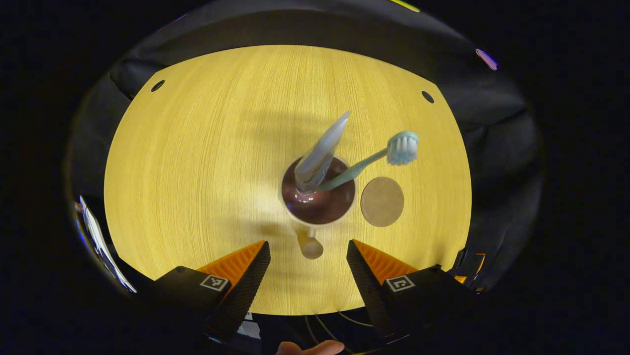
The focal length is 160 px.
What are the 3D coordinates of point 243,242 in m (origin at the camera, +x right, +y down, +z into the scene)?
(-0.129, 0.132, 0.243)

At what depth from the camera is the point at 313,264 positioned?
0.254 metres

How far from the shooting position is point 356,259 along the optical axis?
0.117m

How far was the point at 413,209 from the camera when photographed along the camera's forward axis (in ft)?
1.001

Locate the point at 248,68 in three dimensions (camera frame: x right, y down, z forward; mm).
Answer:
(-159, -302, 274)

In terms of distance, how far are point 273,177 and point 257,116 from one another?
0.136 meters

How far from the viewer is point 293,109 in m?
0.281

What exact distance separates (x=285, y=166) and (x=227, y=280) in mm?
223

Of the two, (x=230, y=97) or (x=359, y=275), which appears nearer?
(x=359, y=275)

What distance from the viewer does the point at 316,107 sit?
28.6 centimetres

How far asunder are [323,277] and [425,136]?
44.7 cm

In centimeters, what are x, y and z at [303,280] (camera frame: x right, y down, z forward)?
(-2.1, 22.6, 24.6)

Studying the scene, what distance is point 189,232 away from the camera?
0.222 m

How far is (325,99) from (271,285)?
43.5 cm

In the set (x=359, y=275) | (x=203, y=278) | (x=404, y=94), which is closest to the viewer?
(x=203, y=278)

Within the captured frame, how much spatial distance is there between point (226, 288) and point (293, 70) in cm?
42.6

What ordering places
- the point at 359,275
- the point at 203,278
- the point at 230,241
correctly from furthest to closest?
the point at 230,241 → the point at 359,275 → the point at 203,278

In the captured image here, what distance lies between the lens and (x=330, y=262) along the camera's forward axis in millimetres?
260

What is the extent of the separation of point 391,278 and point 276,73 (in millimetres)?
424

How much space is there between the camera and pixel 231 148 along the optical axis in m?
0.256

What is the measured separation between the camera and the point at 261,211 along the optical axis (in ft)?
0.834

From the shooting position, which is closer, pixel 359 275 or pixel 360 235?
pixel 359 275

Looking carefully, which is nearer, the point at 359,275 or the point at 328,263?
the point at 359,275
